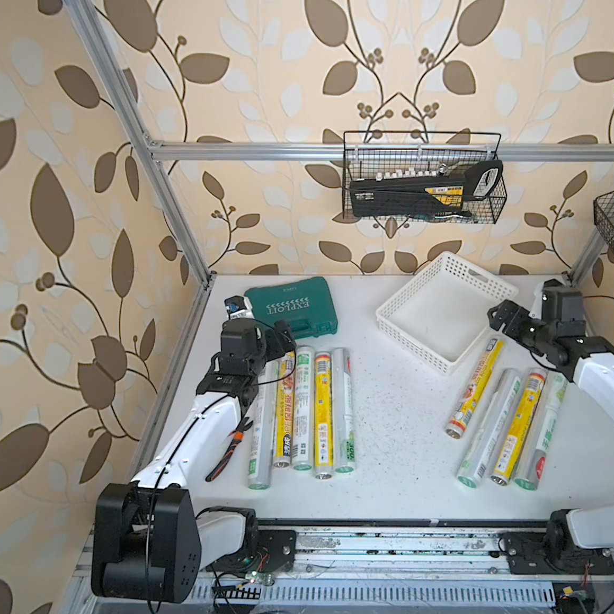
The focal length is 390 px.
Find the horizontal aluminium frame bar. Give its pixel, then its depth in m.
(156, 151), 0.929 m
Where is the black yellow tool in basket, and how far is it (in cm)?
(448, 189), 82.3 cm
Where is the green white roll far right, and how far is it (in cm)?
(540, 432), 86.5 cm
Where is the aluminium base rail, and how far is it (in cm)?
(318, 552), 76.3 cm
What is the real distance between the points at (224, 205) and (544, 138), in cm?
83.3
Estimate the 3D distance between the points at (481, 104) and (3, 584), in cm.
123.2
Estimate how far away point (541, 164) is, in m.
0.97
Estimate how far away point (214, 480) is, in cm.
83.7
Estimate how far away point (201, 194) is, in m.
1.04
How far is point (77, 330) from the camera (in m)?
0.74
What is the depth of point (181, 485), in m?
0.44
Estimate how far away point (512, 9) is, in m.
0.73
